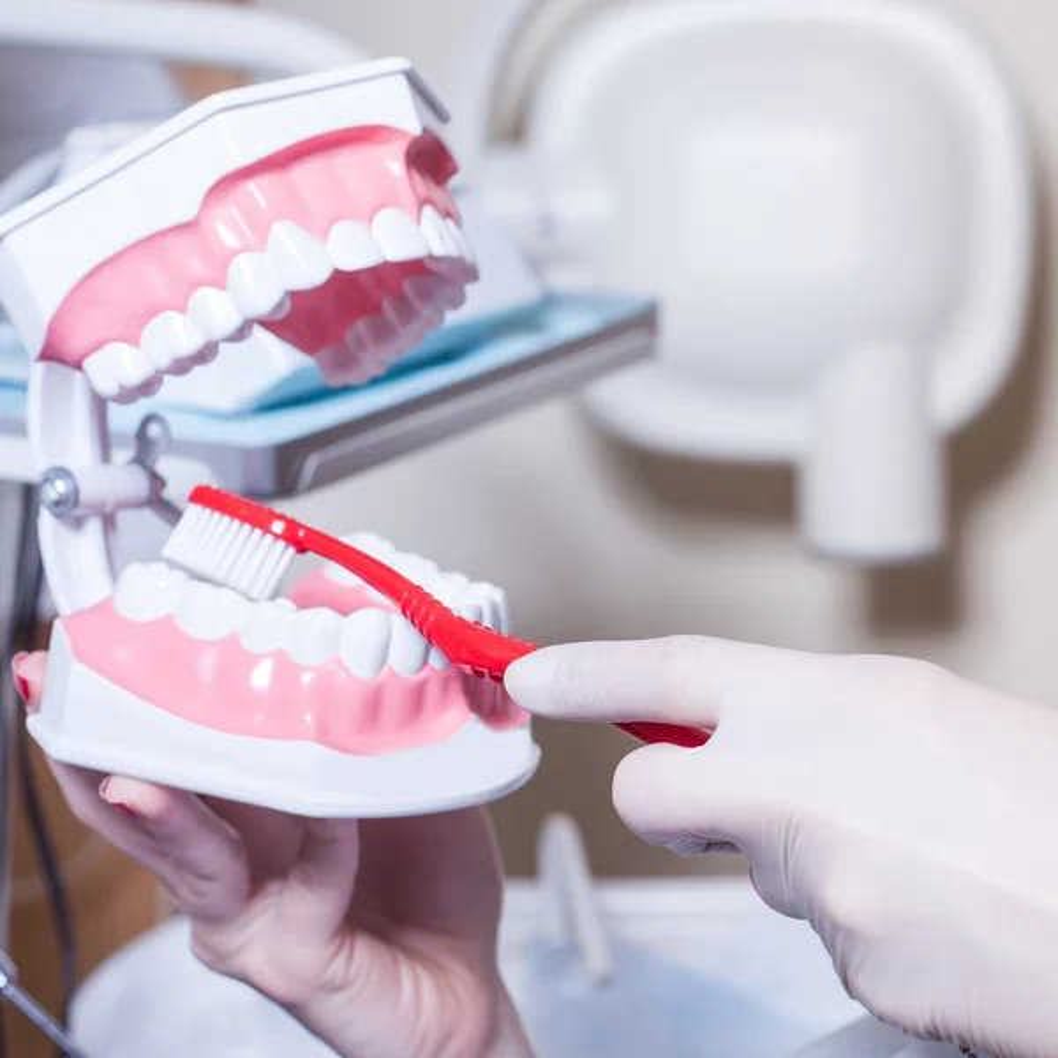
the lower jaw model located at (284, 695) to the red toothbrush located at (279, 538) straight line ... 40 millimeters
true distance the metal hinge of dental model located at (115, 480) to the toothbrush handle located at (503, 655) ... 114 millimeters
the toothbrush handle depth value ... 536 millimeters
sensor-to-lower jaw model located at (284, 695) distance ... 548 millimeters
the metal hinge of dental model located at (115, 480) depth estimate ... 578 millimeters
